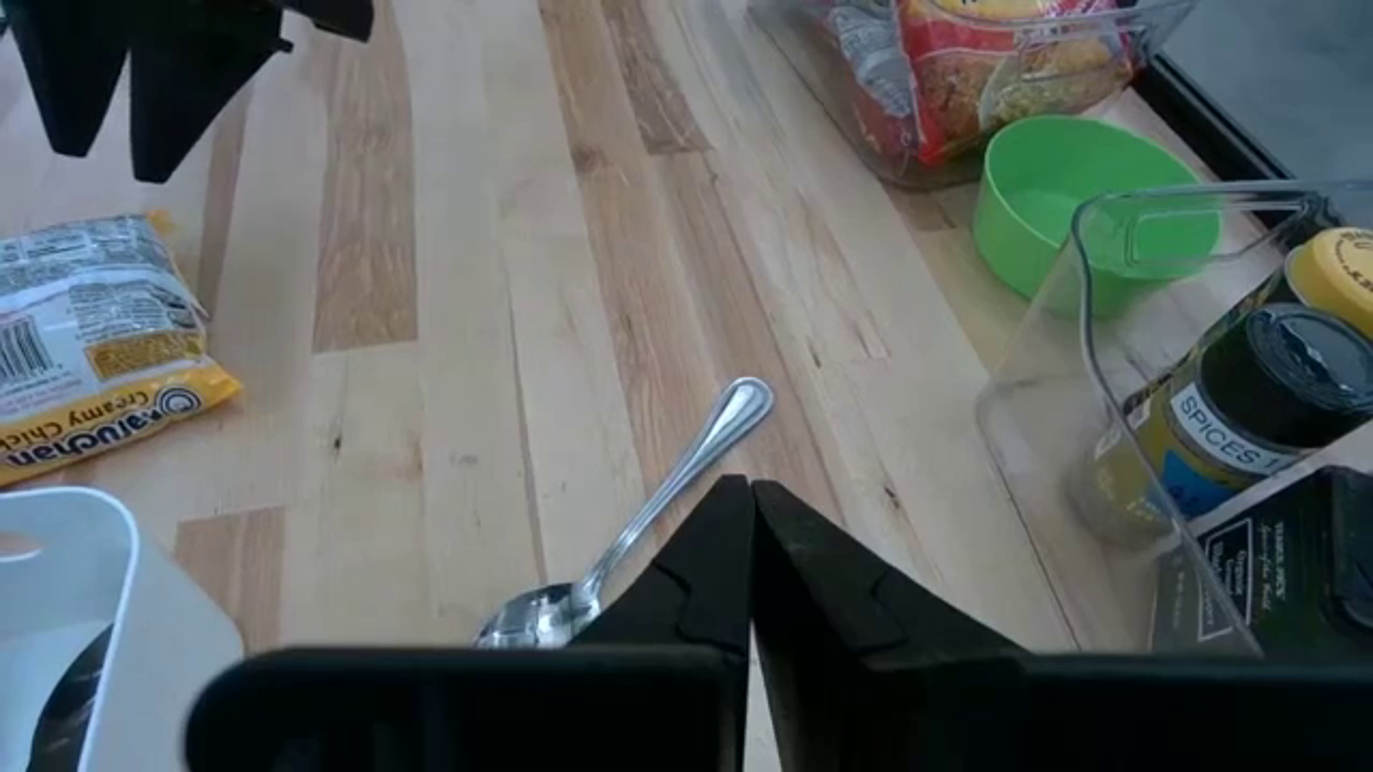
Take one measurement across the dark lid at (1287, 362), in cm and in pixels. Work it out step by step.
True size ≈ 4.5 cm
Endpoints: (1287, 305), (1287, 444)
Size in the image = 444 - 305 = 139 px
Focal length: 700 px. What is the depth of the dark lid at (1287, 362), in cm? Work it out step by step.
Distance from the camera = focal length · true size / size in the image = 700 · 4.5 / 139 = 22.7 cm
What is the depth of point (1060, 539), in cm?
29.2
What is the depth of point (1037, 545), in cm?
29.0
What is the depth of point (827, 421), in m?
0.315
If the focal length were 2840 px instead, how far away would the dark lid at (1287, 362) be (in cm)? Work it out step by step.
Distance from the camera = focal length · true size / size in the image = 2840 · 4.5 / 139 = 91.9 cm
